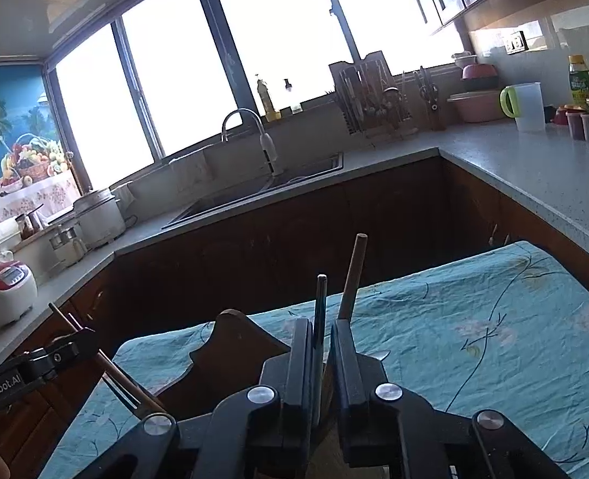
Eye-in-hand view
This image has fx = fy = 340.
**Which one is more distant from the lens: pixel 74,288 or pixel 357,449?**
Pixel 74,288

**How far is pixel 168,244 from where the picture was taken? Use millimetres.**
~1321 mm

**Estimate how far from the lens pixel 348,114 is. Use millimetres.**
~1385 mm

